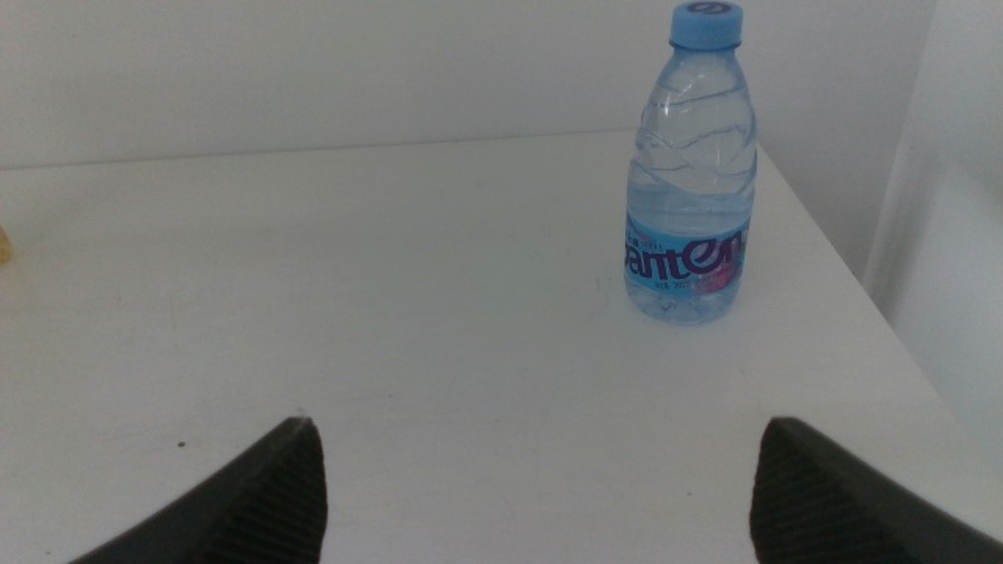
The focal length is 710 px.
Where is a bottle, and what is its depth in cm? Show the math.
Location: (691, 180)
Edge pixels: (633, 156), (753, 168)
Apparent size = sqrt((753 - 633)^2 + (168 - 156)^2) = 121 px
Real size: about 6.1 cm
Distance = focal length * real size / apparent size = 710 * 6.1 / 121 = 35.8 cm
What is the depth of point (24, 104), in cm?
61.3
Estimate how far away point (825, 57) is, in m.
0.603
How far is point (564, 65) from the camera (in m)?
0.603
